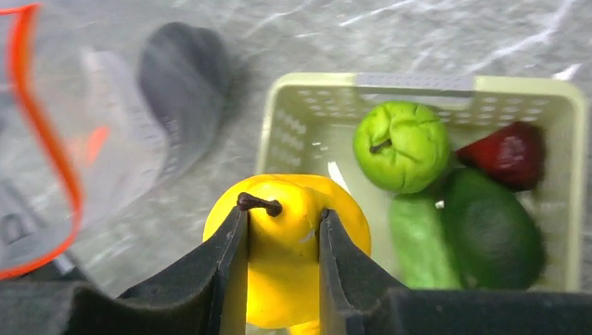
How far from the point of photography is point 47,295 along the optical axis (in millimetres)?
33

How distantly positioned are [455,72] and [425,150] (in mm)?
120

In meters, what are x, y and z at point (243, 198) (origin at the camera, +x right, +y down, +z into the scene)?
(-0.017, 0.010, 0.131)

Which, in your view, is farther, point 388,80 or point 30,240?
point 30,240

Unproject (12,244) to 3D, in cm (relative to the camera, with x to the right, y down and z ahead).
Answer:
(-33.5, 9.1, 47.8)

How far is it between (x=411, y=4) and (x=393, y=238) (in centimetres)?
21.6

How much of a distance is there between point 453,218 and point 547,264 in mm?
62

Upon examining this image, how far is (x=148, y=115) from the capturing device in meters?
0.259

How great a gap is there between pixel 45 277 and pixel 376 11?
1.476ft

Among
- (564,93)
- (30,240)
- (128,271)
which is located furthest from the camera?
(30,240)

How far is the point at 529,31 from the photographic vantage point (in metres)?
0.331

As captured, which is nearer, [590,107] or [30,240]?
[590,107]

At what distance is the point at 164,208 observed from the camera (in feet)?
1.373

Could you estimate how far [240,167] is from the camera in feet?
1.306

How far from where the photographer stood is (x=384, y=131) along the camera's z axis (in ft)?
0.920

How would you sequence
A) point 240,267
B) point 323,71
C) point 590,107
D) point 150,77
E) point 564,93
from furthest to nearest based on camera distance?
1. point 323,71
2. point 590,107
3. point 150,77
4. point 564,93
5. point 240,267

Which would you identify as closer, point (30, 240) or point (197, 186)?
point (197, 186)

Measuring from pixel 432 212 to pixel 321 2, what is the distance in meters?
0.236

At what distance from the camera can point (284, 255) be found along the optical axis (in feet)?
0.444

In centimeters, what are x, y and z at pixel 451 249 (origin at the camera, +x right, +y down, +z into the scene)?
(11.1, 5.8, 28.6)

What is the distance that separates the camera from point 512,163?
276 mm

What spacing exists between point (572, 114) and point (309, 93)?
176 mm

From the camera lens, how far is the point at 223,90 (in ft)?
1.287
